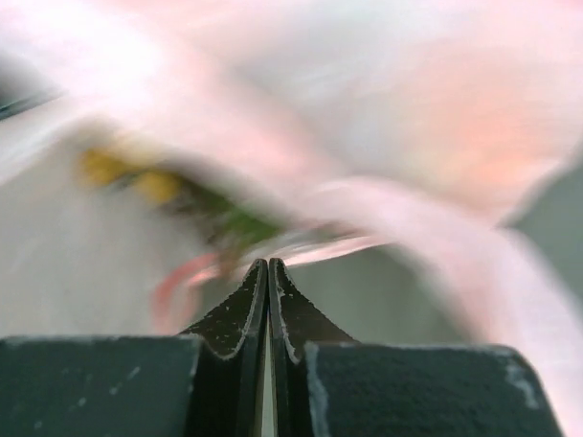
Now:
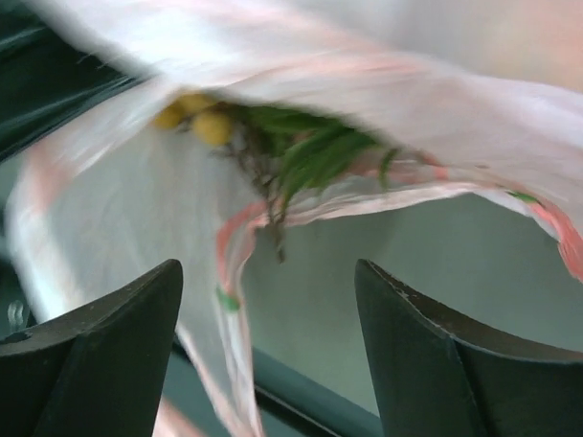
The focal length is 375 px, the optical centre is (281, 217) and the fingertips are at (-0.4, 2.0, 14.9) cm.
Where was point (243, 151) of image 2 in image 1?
[189, 208]
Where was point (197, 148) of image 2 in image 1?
[136, 205]
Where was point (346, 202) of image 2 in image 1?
[296, 251]
